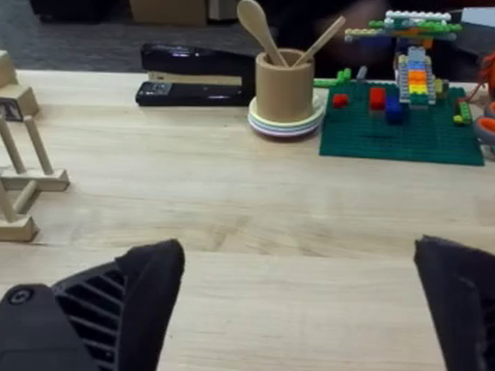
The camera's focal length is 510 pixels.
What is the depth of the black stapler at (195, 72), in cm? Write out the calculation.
Real size ≈ 6.3 cm
Endpoints: (195, 48), (195, 105)
Size in the image = 105 - 48 = 57 px
Distance from the camera = focal length · real size / size in the image = 510 · 6.3 / 57 = 56.4 cm
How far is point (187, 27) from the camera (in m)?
3.234
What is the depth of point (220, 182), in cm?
47.9
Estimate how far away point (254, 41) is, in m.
3.011
